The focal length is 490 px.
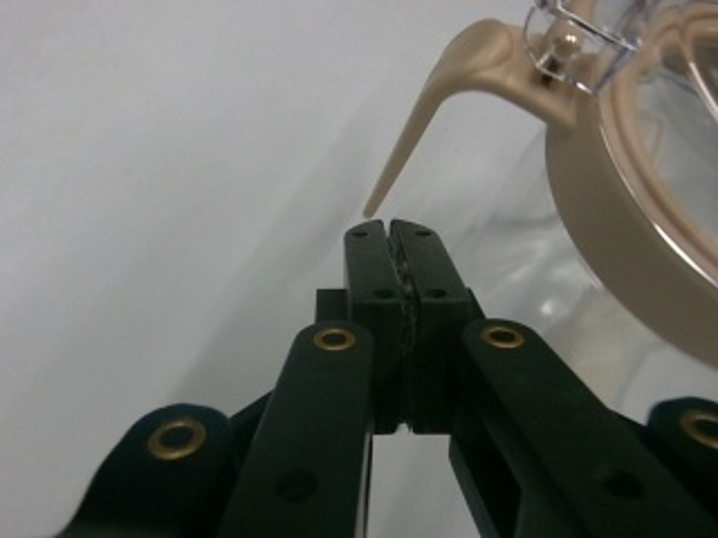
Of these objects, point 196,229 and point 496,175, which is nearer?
point 196,229

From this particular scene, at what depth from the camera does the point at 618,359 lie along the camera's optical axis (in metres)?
0.171

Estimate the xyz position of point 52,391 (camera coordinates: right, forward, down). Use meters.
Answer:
(-0.086, 0.134, 0.034)

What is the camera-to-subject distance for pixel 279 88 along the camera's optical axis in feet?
0.645

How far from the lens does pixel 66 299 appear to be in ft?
0.478

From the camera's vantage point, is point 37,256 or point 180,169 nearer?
point 37,256

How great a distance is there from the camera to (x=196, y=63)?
19.4 cm

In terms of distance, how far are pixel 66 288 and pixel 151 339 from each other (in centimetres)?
3.1

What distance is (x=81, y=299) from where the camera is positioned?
147mm

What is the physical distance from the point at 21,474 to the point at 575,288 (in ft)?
0.602

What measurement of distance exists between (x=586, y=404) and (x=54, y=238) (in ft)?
0.517

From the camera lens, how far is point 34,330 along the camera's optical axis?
0.460ft

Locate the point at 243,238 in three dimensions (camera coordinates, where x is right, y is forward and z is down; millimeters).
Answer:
(-39, 165, -10)

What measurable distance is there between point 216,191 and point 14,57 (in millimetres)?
95

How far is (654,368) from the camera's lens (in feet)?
0.567

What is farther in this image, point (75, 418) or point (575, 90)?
point (75, 418)

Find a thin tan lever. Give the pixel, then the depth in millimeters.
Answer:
[427, 110], 108 millimeters

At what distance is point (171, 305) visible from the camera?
15.1cm

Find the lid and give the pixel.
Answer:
(663, 240)
